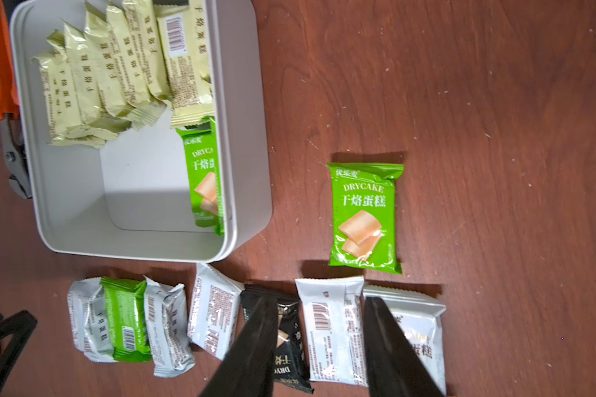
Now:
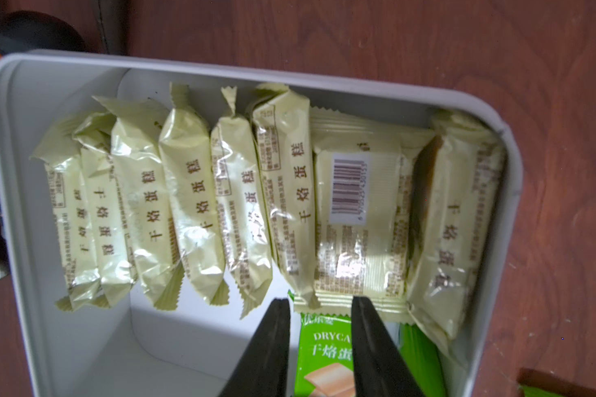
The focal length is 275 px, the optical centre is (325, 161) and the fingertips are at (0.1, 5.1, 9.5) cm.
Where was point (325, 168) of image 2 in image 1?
[162, 26]
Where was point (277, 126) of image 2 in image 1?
[135, 9]
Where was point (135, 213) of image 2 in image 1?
[79, 78]
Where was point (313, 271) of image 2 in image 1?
[169, 90]
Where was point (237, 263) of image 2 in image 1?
[129, 93]
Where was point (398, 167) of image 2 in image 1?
[194, 14]
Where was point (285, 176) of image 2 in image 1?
[142, 33]
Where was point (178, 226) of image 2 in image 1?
[99, 79]
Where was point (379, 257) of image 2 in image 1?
[199, 72]
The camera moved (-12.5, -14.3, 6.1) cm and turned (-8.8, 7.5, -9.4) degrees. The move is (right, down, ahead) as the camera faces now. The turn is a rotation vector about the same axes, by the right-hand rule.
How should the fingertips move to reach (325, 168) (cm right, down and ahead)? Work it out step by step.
Match in image 1: (162, 26)
Lens distortion: small
Without the rotation = (162, 26) rotated by (8.8, -7.5, 9.4) degrees = (121, -82)
Parallax in y = -82 - 168 = -250 px
Pixels from centre = -82 - 161 = -243 px
Depth = (focal length · move down - pixels from centre · move ahead) / parallax = (275 · (-14.3) - (-243) · 6.1) / (-250) = (-3932.5 - (-1482.3)) / (-250) = -2450.2 / (-250) = 9.8 cm
Right of the camera = (x - centre x) · depth / focal length = (325 - 325) · 9.8 / 275 = 0.0 cm
Down from the camera = (y - centre y) · depth / focal length = (168 - 161) · 9.8 / 275 = 0.2 cm
Offset = (right, down, depth) - fingertips = (0.0, 0.2, 9.8) - (0.1, 5.1, 9.5) = (-0.1, -4.9, 0.3) cm
Would closing now pinch that exact spot? no
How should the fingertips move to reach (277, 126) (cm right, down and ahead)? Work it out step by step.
Match in image 1: (135, 9)
Lens distortion: small
Without the rotation = (135, 9) rotated by (8.8, -7.5, 9.4) degrees = (86, -115)
Parallax in y = -115 - 126 = -241 px
Pixels from centre = -115 - 161 = -276 px
Depth = (focal length · move down - pixels from centre · move ahead) / parallax = (275 · (-14.3) - (-276) · 6.1) / (-241) = (-3932.5 - (-1683.6)) / (-241) = -2248.9 / (-241) = 9.3 cm
Right of the camera = (x - centre x) · depth / focal length = (277 - 325) · 9.3 / 275 = -1.6 cm
Down from the camera = (y - centre y) · depth / focal length = (126 - 161) · 9.3 / 275 = -1.2 cm
Offset = (right, down, depth) - fingertips = (-1.6, -1.2, 9.3) - (0.1, 5.1, 9.5) = (-1.7, -6.3, -0.2) cm
Would closing now pinch that exact spot? no
